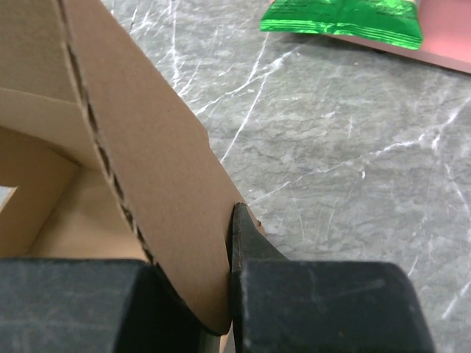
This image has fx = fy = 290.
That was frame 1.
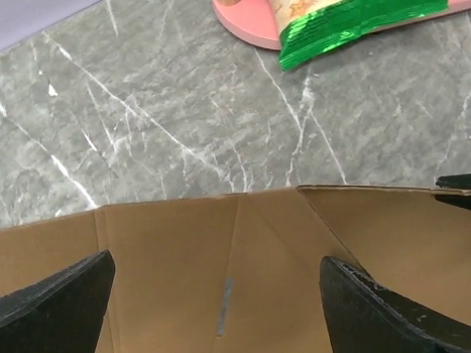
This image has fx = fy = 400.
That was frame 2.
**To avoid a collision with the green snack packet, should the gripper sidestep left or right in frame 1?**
left

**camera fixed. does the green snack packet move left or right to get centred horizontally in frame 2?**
left

